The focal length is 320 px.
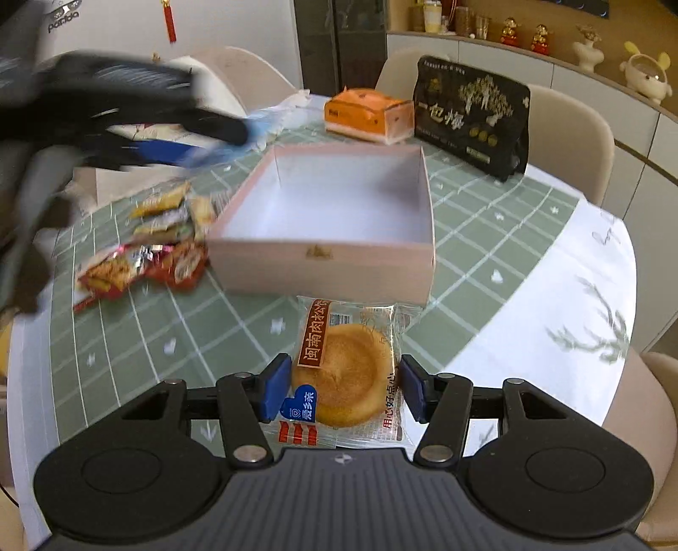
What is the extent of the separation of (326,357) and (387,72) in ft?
4.834

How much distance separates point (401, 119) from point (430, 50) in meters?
0.952

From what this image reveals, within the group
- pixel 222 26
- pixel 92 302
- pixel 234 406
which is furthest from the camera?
pixel 222 26

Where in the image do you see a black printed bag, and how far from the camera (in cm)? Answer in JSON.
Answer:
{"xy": [473, 115], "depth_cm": 41.4}

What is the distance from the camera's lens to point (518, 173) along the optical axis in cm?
43.2

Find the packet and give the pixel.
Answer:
(263, 121)

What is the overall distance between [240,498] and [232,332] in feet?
0.791

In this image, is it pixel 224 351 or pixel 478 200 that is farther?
pixel 478 200

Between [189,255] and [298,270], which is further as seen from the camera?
[189,255]

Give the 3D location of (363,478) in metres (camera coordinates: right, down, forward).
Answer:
(0.004, 0.035, 0.050)

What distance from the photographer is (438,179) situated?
42.4 centimetres

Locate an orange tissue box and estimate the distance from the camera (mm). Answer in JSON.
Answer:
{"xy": [369, 112], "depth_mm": 480}

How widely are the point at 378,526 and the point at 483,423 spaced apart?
0.628ft

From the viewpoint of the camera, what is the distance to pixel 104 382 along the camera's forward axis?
0.766 ft

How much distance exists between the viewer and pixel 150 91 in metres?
0.115

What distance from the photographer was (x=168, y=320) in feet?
0.924

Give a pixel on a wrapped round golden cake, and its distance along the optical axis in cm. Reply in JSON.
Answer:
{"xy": [348, 369], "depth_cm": 12.5}

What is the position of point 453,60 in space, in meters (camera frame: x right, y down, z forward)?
(0.459, -0.939, 1.007)

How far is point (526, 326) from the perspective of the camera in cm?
24.6

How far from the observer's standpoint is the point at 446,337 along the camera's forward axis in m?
0.251

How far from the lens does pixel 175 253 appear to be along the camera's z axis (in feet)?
1.075
